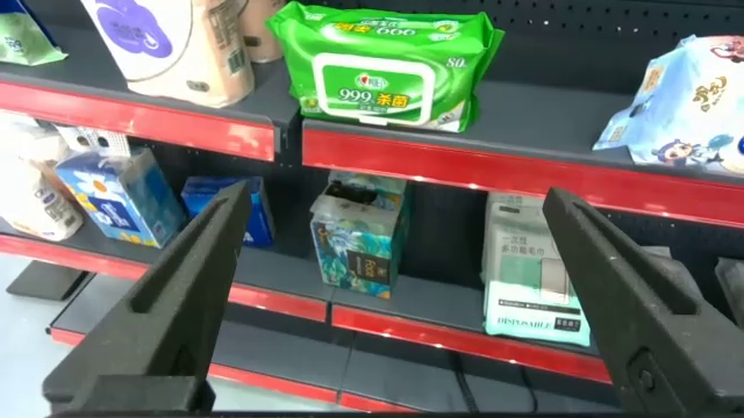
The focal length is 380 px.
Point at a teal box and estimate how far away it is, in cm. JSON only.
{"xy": [117, 185], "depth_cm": 64.5}
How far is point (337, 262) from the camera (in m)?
0.651
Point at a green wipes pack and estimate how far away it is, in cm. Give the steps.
Pixel: (388, 67)
Opposite edges: (286, 61), (482, 73)
Apparent size = sqrt((482 - 286)^2 + (73 - 61)^2) = 196 px
Physical size: about 18.7 cm
Distance = focal length * physical size / apparent size = 380 * 18.7 / 196 = 36.3 cm
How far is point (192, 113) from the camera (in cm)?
42.5
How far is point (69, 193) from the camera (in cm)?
79.0
